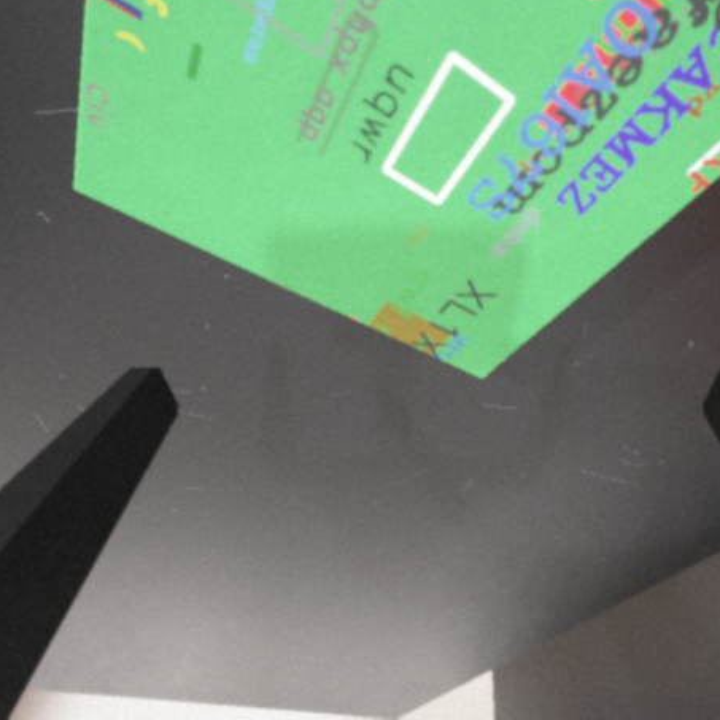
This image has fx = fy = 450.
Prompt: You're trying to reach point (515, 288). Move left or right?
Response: Right

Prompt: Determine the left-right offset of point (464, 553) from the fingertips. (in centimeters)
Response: 2 cm to the right

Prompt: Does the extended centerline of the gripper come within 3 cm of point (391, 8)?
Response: No

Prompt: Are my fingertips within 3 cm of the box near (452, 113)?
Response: No

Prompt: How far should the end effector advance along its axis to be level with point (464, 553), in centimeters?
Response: 10 cm

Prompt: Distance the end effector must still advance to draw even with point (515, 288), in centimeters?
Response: 1 cm

